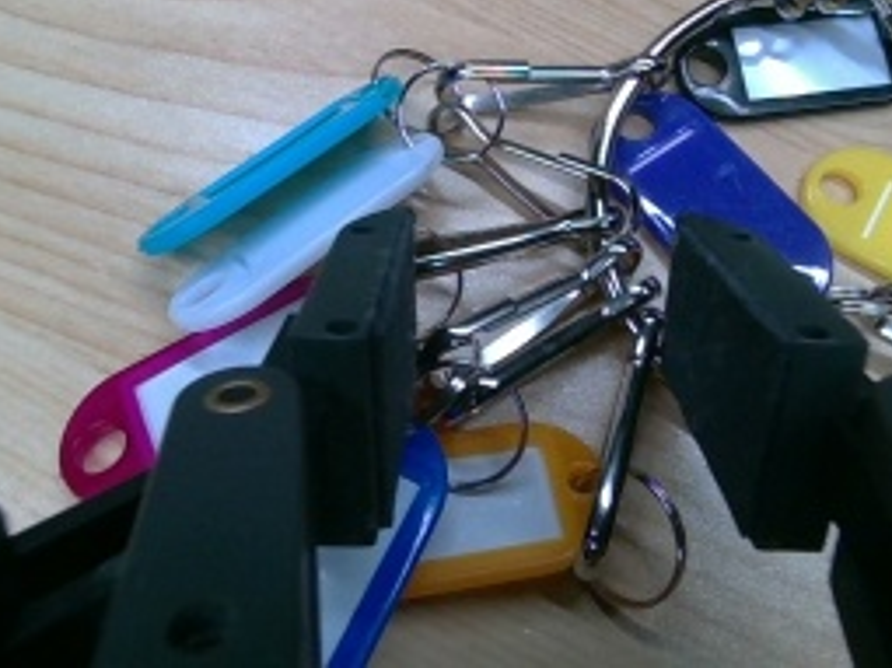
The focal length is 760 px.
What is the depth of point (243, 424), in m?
0.062
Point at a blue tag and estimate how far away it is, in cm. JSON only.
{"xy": [344, 117], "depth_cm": 11.5}
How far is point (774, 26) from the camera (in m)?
0.140
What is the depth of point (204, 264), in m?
0.120
